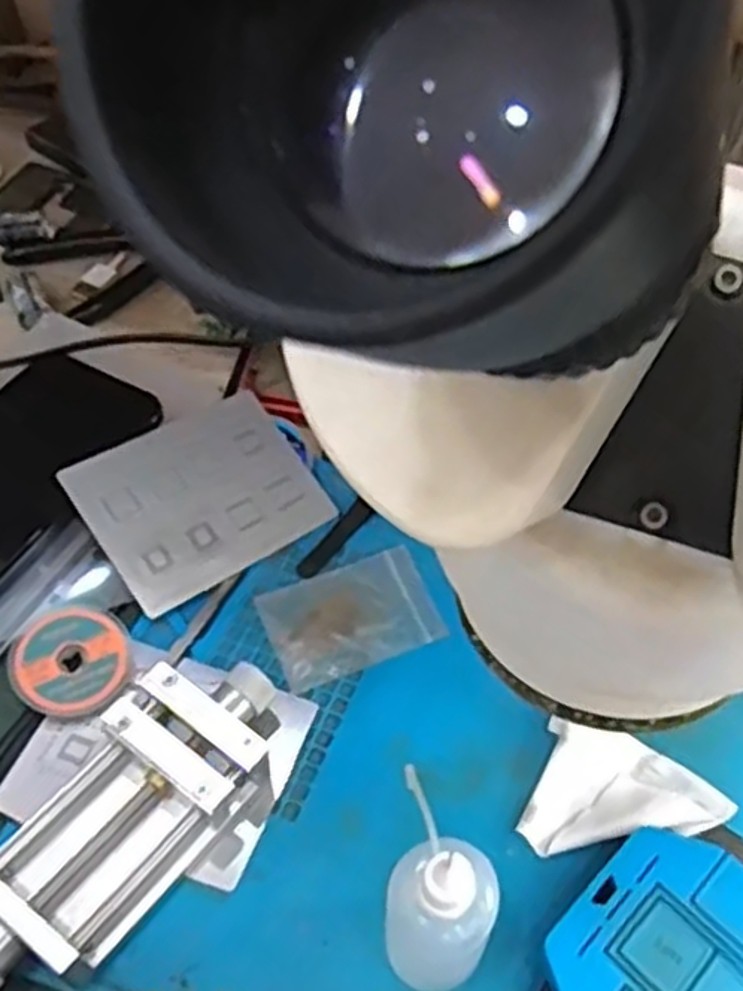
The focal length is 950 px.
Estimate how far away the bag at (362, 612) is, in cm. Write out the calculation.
Edge pixels: (272, 647), (426, 588)
Actual size ≈ 7.4 cm
Apparent size = sqrt((426 - 272)^2 + (647 - 588)^2) = 165 px
Distance from the camera = focal length * actual size / apparent size = 950 * 7.4 / 165 = 42.6 cm
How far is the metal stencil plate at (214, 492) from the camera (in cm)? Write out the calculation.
Edge pixels: (102, 550), (290, 444)
Actual size ≈ 10.1 cm
Apparent size = sqrt((290 - 102)^2 + (550 - 444)^2) = 216 px
Distance from the camera = focal length * actual size / apparent size = 950 * 10.1 / 216 = 44.4 cm
